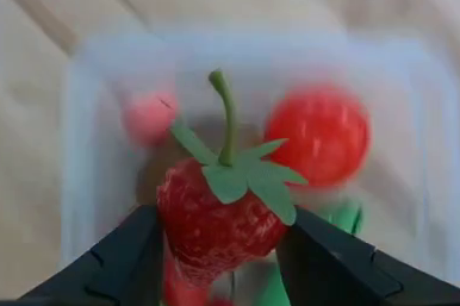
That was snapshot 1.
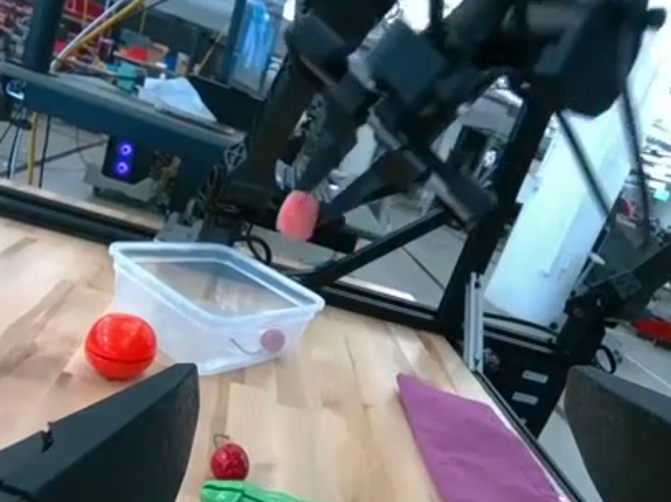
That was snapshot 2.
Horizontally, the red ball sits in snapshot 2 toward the left.
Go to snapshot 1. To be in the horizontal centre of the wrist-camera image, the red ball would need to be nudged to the left.
